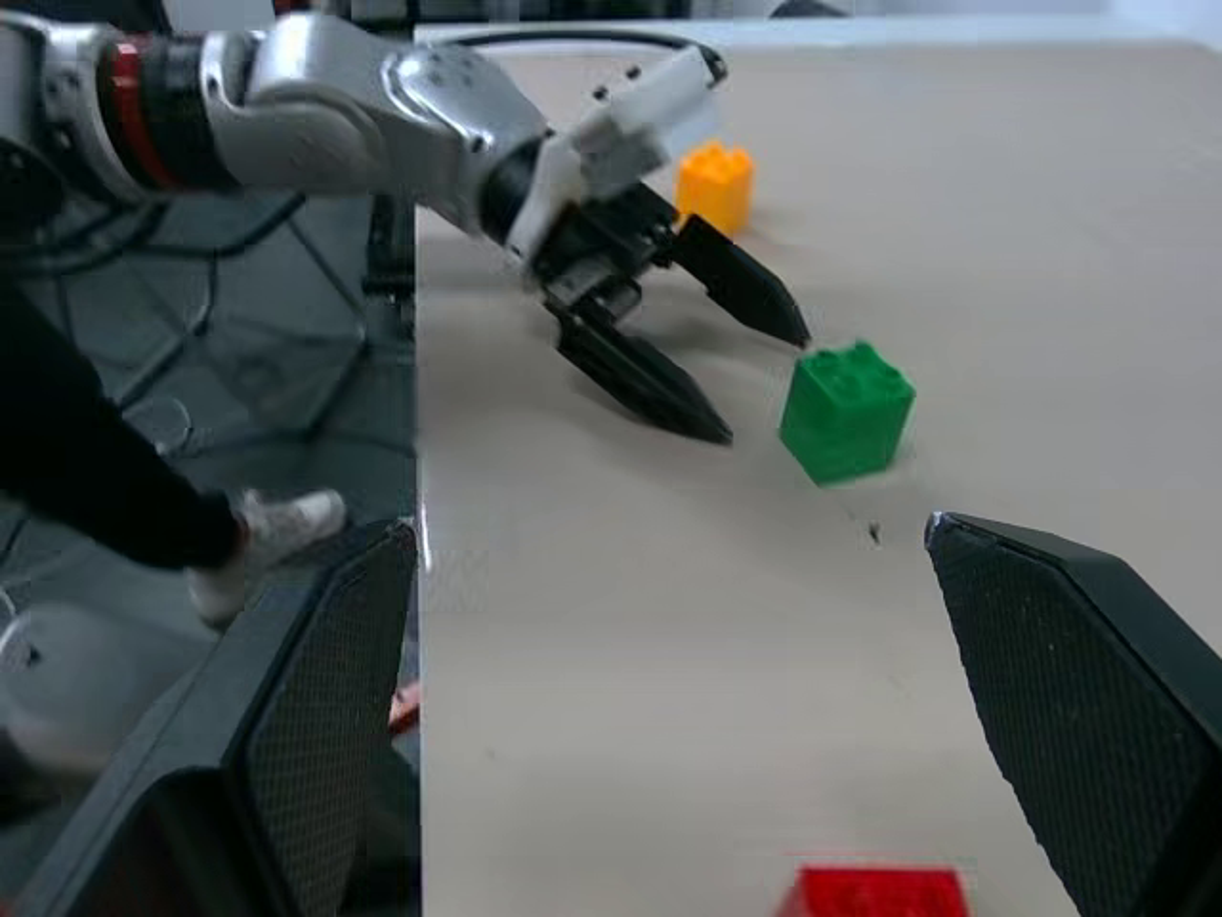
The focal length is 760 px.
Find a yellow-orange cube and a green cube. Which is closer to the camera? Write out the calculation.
Yellow-orange cube: pixel (715, 172), depth ≈ 38.4 cm
Green cube: pixel (850, 402), depth ≈ 25.0 cm
Depths: 25.0 < 38.4
Answer: green cube
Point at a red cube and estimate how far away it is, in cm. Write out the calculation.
Pixel: (881, 883)
Opposite edges: (791, 892), (961, 892)
Apparent span = 961 − 791 = 170 px
Real span ≈ 3.2 cm
Depth = focal length × real span ÷ apparent span = 760 × 3.2 ÷ 170 = 14.3 cm
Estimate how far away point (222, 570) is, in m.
1.042
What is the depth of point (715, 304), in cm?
35.5
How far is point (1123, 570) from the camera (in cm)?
7.5
